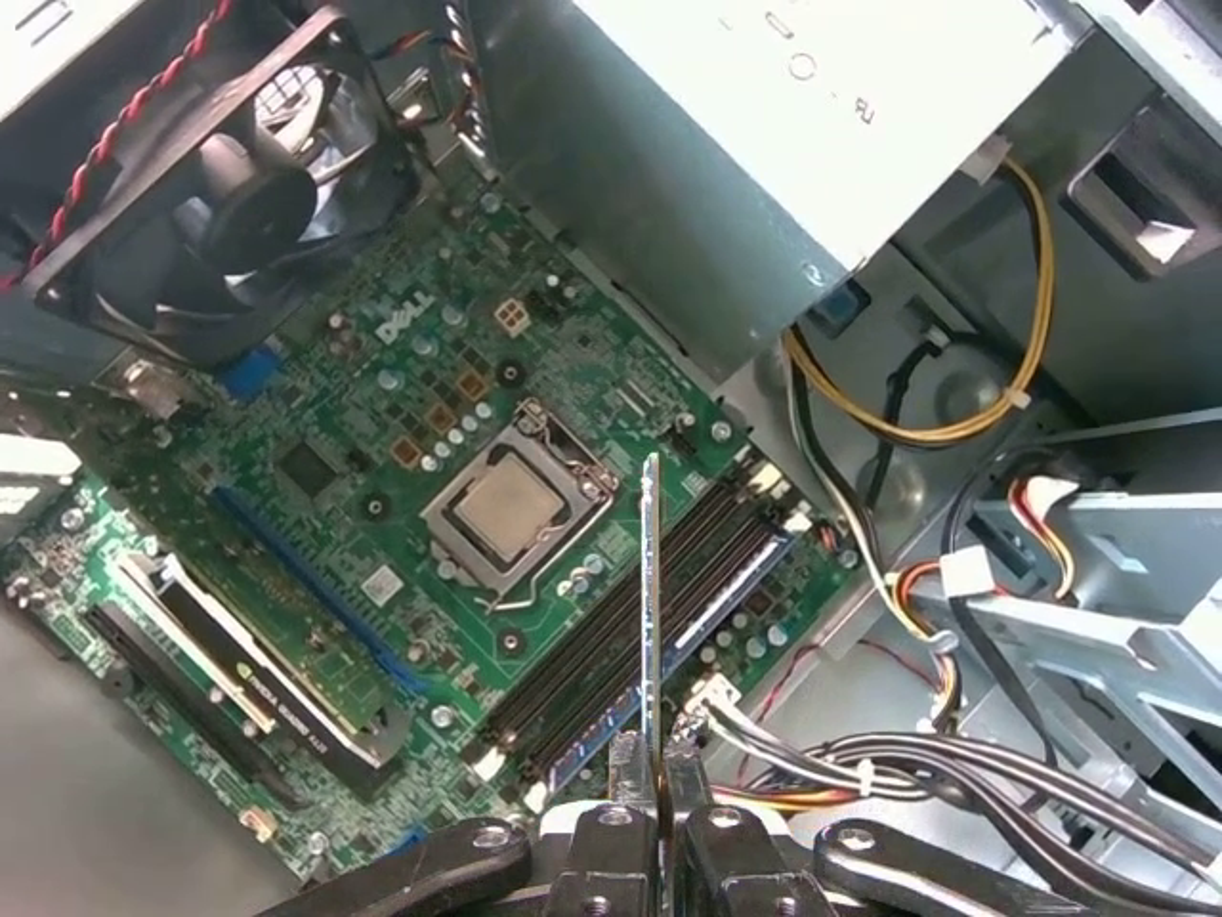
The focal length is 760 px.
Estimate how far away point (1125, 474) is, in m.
0.241
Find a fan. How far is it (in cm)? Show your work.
Position in the image: (270, 172)
Edges: (101, 328), (369, 69)
Apparent size = sqrt((369 - 101)**2 + (328 - 69)**2) = 373 px
Real size ~ 9.3 cm
Distance from the camera = focal length * real size / apparent size = 760 * 9.3 / 373 = 18.9 cm
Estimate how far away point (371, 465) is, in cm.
29.8
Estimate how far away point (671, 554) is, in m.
0.291
